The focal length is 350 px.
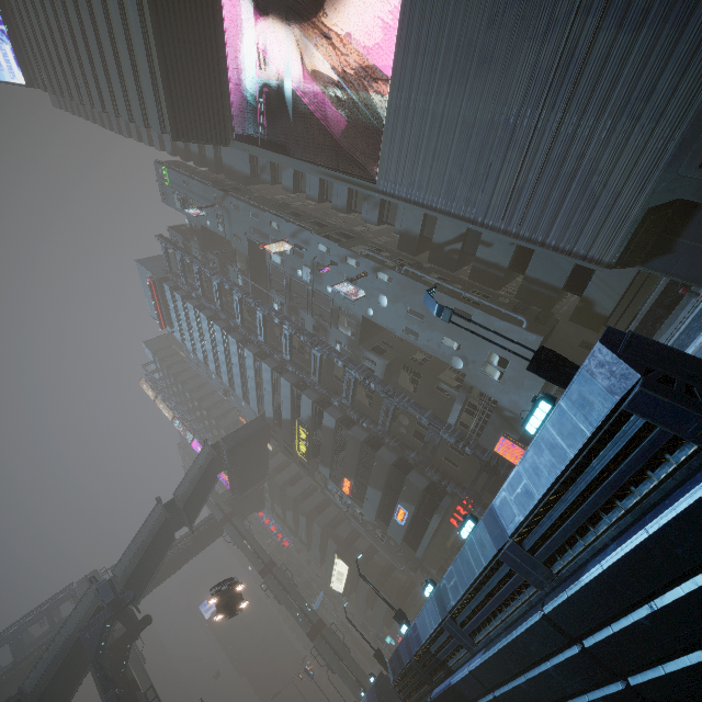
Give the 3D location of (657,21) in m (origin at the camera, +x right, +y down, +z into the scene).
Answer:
(9.51, -10.23, 10.89)

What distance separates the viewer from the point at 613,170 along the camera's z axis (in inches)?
510

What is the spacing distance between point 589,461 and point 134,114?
3992 centimetres

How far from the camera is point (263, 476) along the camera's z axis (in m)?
47.8

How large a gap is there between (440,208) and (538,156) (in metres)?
4.83

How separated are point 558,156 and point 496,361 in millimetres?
10986

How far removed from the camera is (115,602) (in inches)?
1045

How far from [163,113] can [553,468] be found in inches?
1339

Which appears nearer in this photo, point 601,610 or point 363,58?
point 601,610

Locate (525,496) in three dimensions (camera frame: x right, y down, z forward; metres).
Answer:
(4.25, 3.53, 8.53)

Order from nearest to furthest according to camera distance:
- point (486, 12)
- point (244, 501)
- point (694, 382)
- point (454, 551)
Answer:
1. point (694, 382)
2. point (486, 12)
3. point (454, 551)
4. point (244, 501)

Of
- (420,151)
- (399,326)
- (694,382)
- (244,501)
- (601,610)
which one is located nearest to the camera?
(694,382)

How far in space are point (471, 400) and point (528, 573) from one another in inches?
634

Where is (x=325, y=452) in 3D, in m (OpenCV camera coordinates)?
(-2.50, 9.83, 34.00)

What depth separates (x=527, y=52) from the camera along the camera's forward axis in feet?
43.5

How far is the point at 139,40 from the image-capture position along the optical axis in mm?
24859

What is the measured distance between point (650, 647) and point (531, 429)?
15.3 ft

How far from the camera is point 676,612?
252 inches

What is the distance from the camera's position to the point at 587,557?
773cm

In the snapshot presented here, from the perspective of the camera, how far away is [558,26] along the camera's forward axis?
489 inches

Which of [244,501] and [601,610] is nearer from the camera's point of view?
[601,610]

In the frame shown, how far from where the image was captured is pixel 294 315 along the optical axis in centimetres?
3378

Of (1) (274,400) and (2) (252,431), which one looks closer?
(1) (274,400)
